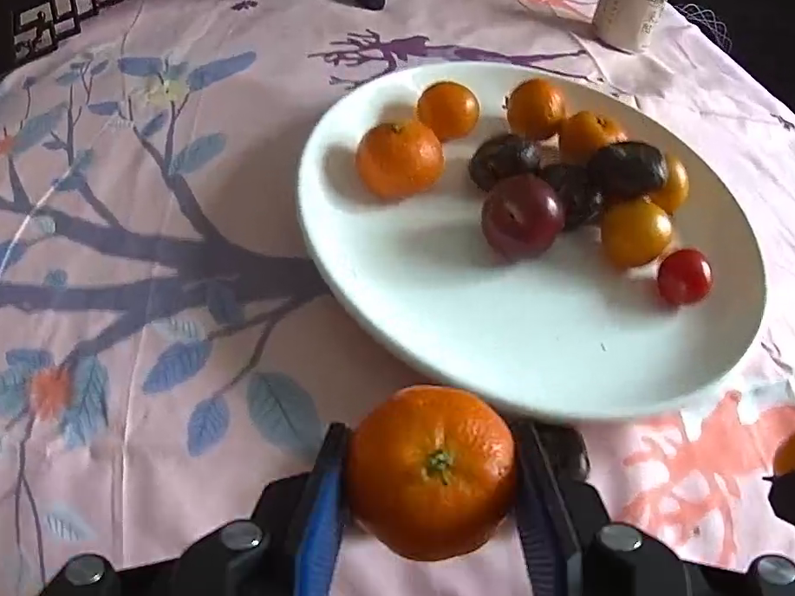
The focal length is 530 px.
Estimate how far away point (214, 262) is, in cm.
24.5
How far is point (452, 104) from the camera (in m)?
0.295
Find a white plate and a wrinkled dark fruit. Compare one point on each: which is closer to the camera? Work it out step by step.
White plate: pixel (556, 334), depth ≈ 24.0 cm
Wrinkled dark fruit: pixel (507, 155), depth ≈ 27.1 cm
Comparison: 24.0 < 27.1
Closer to the camera: white plate
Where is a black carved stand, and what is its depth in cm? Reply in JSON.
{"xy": [21, 18], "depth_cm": 31.3}
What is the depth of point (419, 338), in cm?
22.0
